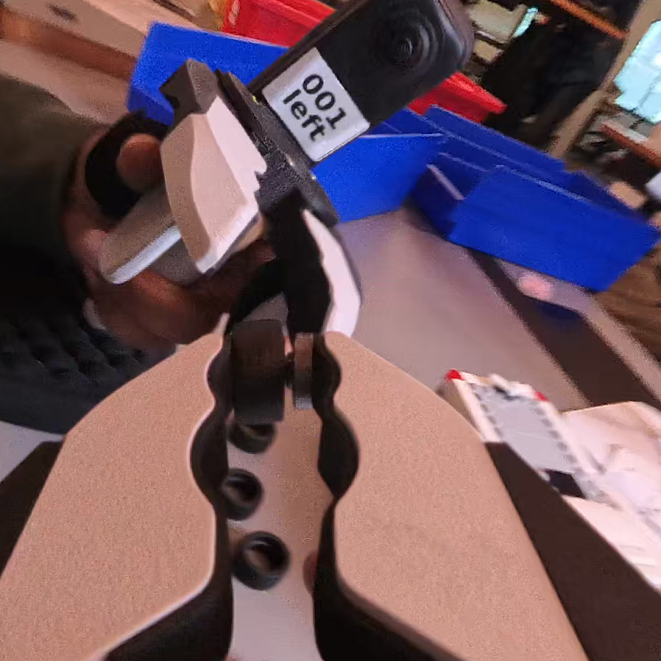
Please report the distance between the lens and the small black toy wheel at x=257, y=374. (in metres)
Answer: About 0.125 m.
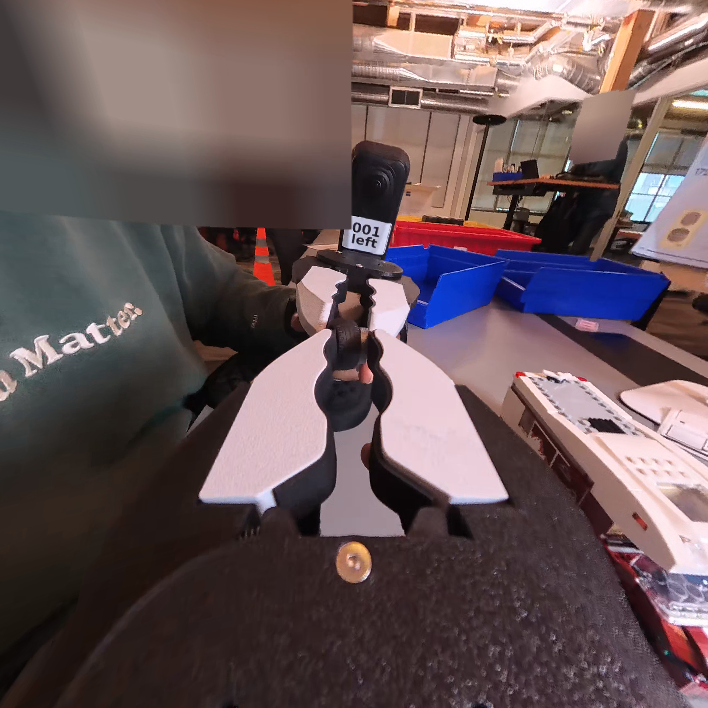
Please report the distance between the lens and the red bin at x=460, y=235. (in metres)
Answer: About 0.843 m.
